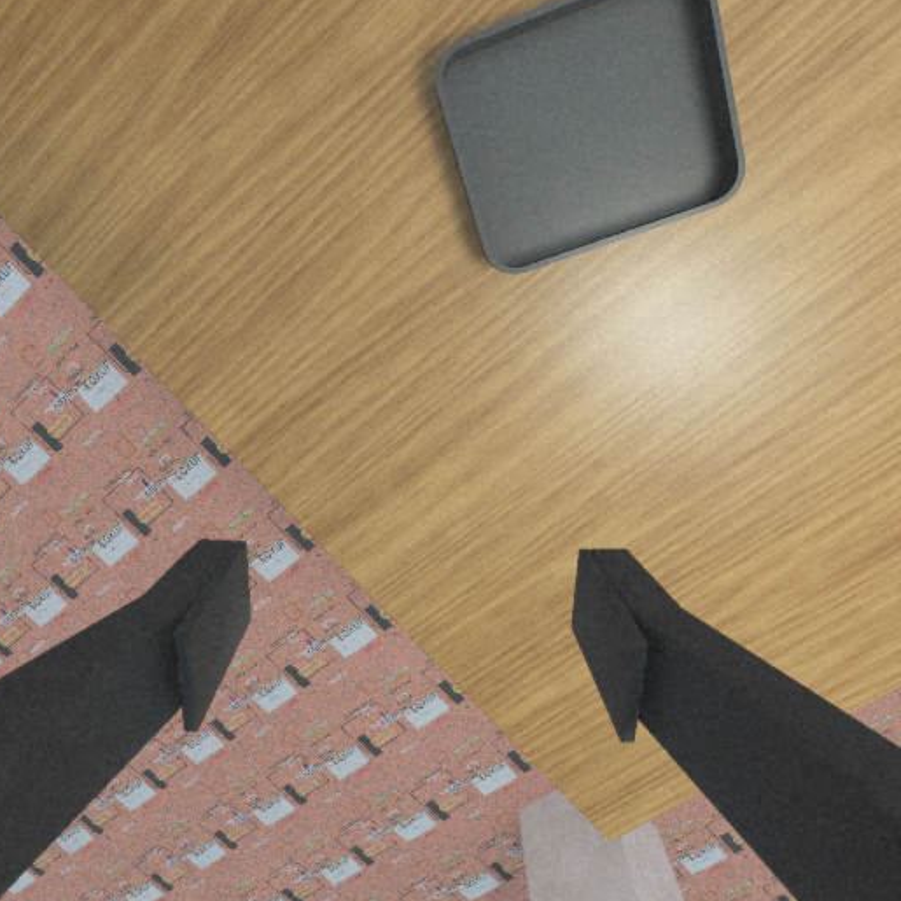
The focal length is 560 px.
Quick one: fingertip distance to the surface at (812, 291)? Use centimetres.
42.4
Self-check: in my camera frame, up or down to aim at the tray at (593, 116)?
up
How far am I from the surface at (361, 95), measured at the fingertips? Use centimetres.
37.0
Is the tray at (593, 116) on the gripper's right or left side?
right
